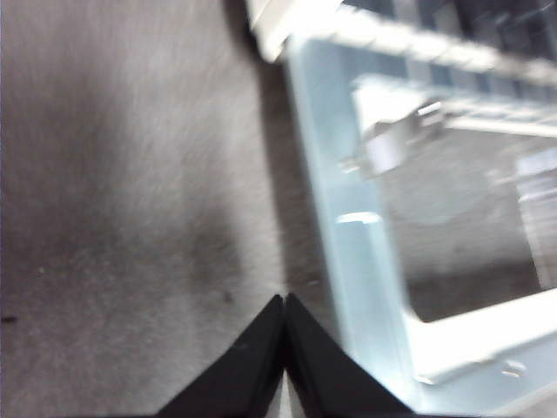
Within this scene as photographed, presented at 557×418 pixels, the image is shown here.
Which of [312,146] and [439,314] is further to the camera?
[439,314]

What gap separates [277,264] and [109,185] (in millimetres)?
78

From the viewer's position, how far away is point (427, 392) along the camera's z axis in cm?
14.8

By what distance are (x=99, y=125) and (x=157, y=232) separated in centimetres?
4.9

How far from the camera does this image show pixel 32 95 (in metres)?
0.15

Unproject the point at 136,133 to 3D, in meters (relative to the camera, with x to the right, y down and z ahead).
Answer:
(-0.062, -0.032, 0.165)

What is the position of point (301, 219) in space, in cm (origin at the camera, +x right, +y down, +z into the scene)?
(0.8, 0.5, 19.3)

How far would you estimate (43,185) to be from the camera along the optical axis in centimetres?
14.4

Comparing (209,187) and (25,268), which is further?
(209,187)

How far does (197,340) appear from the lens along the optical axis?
0.16m

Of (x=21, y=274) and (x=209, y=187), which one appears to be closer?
(x=21, y=274)

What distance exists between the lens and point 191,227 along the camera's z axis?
16.6 centimetres

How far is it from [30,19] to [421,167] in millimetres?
212

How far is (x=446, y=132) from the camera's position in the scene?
266mm

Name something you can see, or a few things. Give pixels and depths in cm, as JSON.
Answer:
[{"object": "table", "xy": [131, 218], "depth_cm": 15.6}]

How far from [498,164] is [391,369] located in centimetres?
20.5

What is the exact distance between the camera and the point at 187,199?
168 mm

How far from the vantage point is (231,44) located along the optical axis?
7.89 inches
